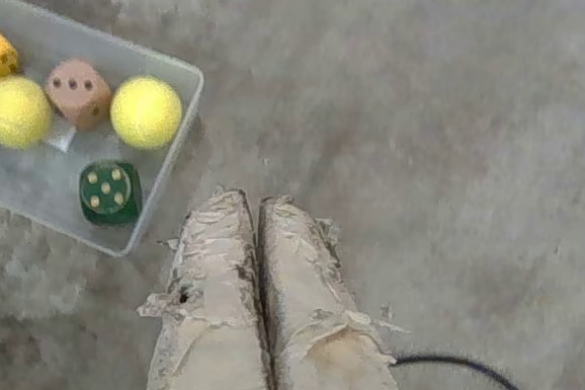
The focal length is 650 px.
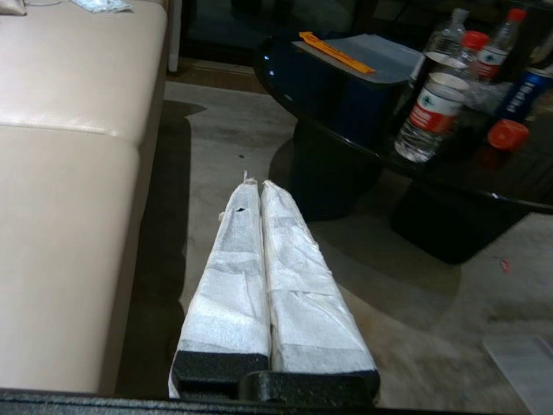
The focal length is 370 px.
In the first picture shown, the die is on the left.
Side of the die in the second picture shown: right.
